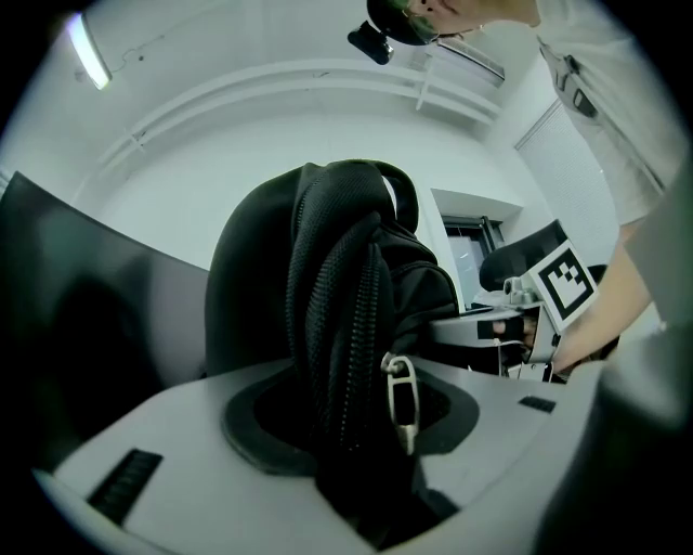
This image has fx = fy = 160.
Prompt: I need to know if the spot at pixel (389, 147) is closer than 200 cm to the camera. Yes or no?
Response: Yes

Prompt: Compute the depth of the spot at pixel (240, 193) in camera coordinates.
Response: The depth is 84.8 cm.

Prompt: i need the depth for the spot at pixel (269, 160)
Response: I'd estimate 92.5 cm.

